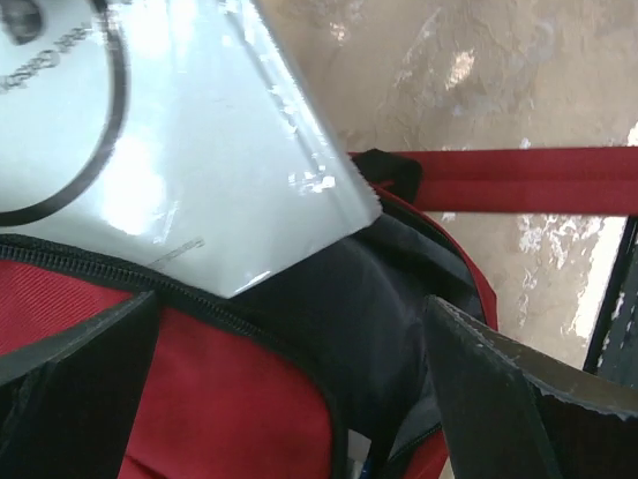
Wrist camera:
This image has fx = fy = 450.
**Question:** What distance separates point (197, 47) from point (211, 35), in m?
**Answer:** 0.006

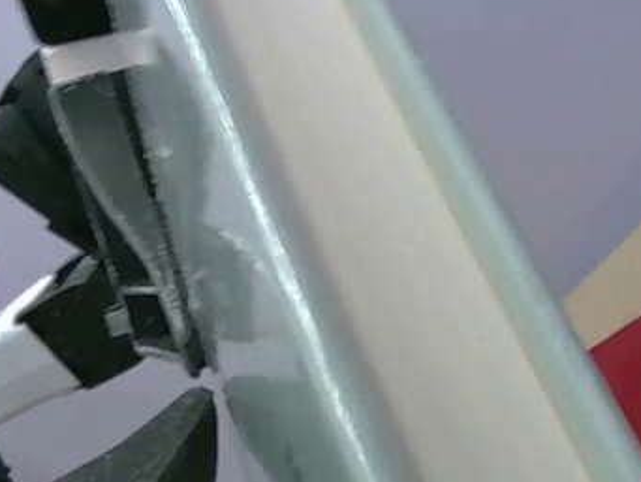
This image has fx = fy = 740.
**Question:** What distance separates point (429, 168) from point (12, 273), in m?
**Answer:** 0.750

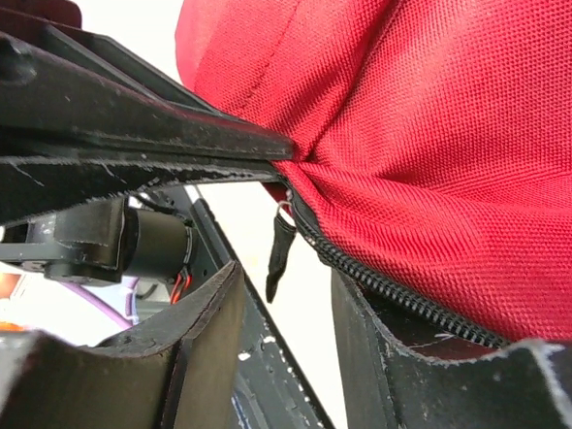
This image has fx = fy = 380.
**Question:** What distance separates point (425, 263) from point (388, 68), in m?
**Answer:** 0.065

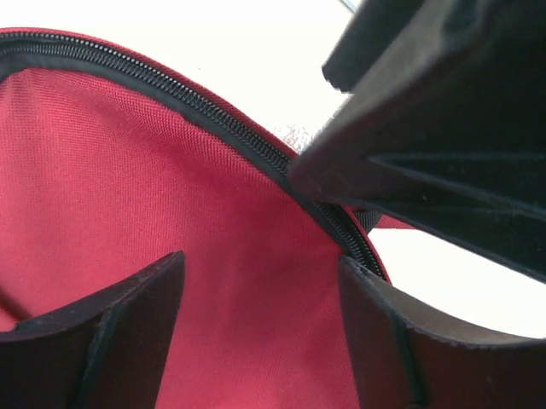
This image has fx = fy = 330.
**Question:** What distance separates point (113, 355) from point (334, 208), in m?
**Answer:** 0.093

